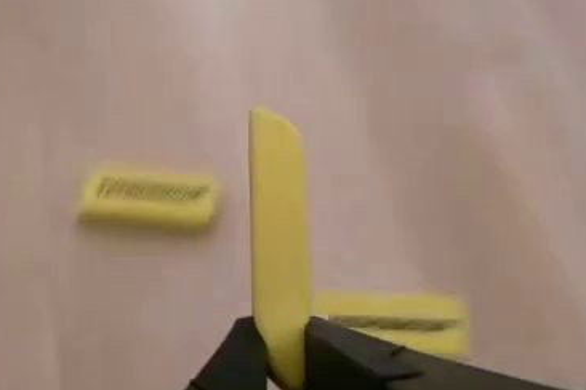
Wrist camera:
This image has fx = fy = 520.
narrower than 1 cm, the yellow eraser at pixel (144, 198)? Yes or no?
No.
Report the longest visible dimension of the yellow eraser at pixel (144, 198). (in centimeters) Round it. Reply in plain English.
Maybe 5 cm.
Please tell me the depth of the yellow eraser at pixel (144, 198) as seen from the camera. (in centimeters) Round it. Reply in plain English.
Roughly 20 cm.
